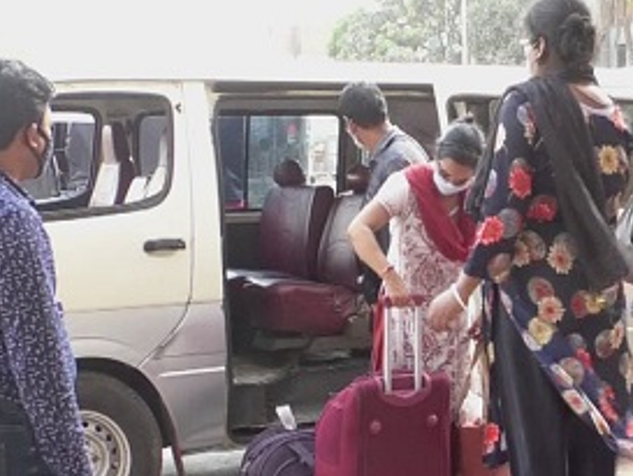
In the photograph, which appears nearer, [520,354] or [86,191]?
[520,354]

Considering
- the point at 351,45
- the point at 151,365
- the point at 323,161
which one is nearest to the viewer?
the point at 151,365

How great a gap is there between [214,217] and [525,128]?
2.72m

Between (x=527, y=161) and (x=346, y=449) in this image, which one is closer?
(x=527, y=161)

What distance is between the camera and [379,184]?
5.75 meters

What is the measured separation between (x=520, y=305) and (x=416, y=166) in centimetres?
156

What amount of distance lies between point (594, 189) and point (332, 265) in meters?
3.26

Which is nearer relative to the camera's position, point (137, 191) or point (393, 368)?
point (393, 368)

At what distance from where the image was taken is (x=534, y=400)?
3.89 meters

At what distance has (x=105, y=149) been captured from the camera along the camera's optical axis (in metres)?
6.76

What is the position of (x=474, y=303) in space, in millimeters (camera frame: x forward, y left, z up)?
(5394, -654, -270)

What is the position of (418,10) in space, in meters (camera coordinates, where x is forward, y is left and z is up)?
(37.87, -2.96, 6.59)

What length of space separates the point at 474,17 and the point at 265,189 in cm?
3086

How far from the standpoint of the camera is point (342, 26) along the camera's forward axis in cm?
3985

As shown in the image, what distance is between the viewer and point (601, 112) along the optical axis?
3927mm

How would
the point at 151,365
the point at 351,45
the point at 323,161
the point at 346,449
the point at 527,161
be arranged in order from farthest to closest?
the point at 351,45, the point at 323,161, the point at 151,365, the point at 346,449, the point at 527,161

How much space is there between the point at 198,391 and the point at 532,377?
2.67 metres

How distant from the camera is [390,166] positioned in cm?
574

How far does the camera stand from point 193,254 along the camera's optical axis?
6251 millimetres

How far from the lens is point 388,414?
4.95 metres

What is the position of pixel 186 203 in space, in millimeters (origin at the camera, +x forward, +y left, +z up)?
(6283, 606, 163)

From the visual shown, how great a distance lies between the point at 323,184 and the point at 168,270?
1.54 meters

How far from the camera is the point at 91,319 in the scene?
6.07 meters
